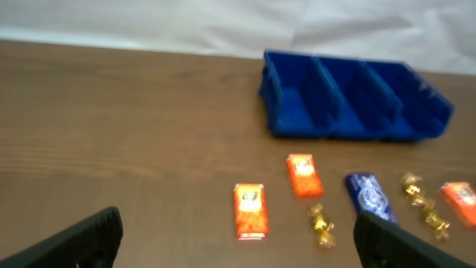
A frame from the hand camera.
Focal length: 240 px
1. What direction, left or right, puts the gripper in line with the orange box at x=250, y=211?
right
2. In the direction the fingers point, how far is the orange box at x=250, y=211 ahead of the jaws?
0.157 meters
